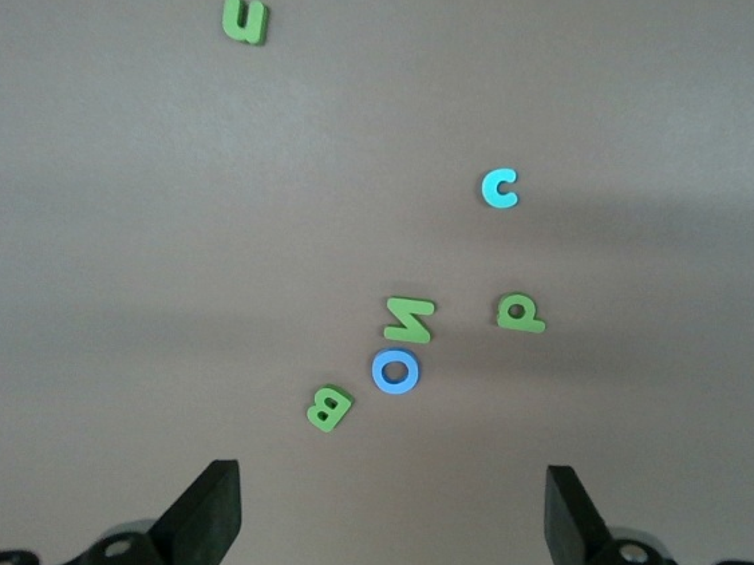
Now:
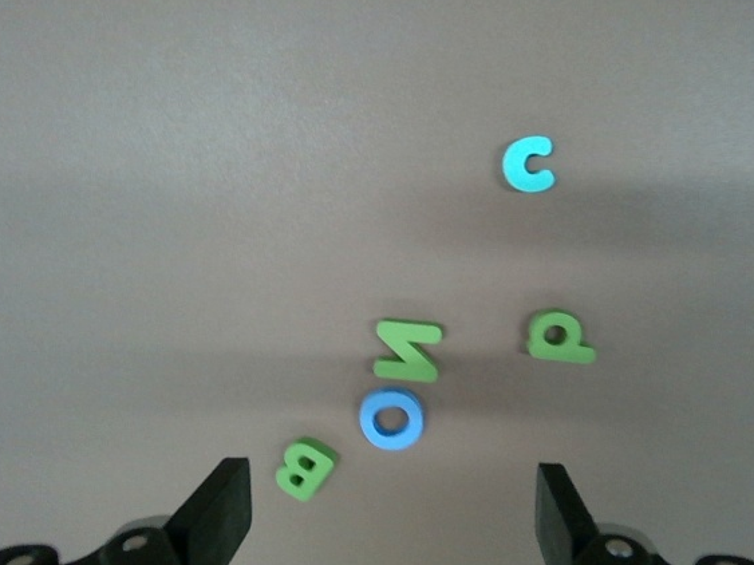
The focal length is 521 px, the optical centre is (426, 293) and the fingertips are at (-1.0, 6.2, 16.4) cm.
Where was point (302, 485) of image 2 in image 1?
[326, 419]
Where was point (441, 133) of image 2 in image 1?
[437, 163]
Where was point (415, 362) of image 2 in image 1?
[414, 328]
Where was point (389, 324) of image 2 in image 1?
[396, 300]
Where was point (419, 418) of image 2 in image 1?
[416, 370]
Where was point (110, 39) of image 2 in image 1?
[203, 88]
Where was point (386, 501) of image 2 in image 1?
[390, 434]
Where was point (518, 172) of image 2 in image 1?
[492, 193]
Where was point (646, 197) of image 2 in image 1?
[588, 212]
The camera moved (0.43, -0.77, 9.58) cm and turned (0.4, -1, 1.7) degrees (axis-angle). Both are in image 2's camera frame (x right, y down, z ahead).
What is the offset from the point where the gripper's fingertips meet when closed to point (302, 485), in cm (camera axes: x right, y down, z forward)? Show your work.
Match in image 1: (326, 419)
Lens distortion: small
With the camera's turn undone = (326, 419) rotated by (-0.4, 1, -1.7) degrees = (339, 425)
Parallax in y = 425 - 485 = -60 px
Pixels from centre = 425 - 293 = 132 px
Depth = (focal length * move down - pixels from centre * move ahead) / parallax = (521 * (-0.77) - 132 * 9.58) / (-60) = (-401.17 - 1264.56) / (-60) = -1665.73 / (-60) = 27.8 cm
Right of the camera = (x - centre x) * depth / focal length = (302 - 426) * 27.8 / 521 = -6.6 cm
Down from the camera = (y - centre y) * depth / focal length = (485 - 293) * 27.8 / 521 = 10.2 cm
From the fingertips = (right, down, depth) - fingertips = (-6.6, 10.2, 27.8) - (-1.0, 6.2, 16.4) = (-5.6, 4.0, 11.4) cm
Between the fingers? no
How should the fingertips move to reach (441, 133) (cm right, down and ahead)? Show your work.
Match in image 1: (437, 163)
Lens distortion: small
With the camera's turn undone = (437, 163) rotated by (-0.4, 1, -1.7) degrees = (442, 166)
Parallax in y = 166 - 133 = 33 px
Pixels from centre = 166 - 293 = -127 px
Depth = (focal length * move down - pixels from centre * move ahead) / parallax = (521 * (-0.77) - (-127) * 9.58) / 33 = (-401.17 - (-1216.66)) / 33 = 815.49 / 33 = 24.7 cm
Right of the camera = (x - centre x) * depth / focal length = (441 - 426) * 24.7 / 521 = 0.7 cm
Down from the camera = (y - centre y) * depth / focal length = (133 - 293) * 24.7 / 521 = -7.6 cm
From the fingertips = (right, down, depth) - fingertips = (0.7, -7.6, 24.7) - (-1.0, 6.2, 16.4) = (1.7, -13.8, 8.3) cm
Between the fingers? no
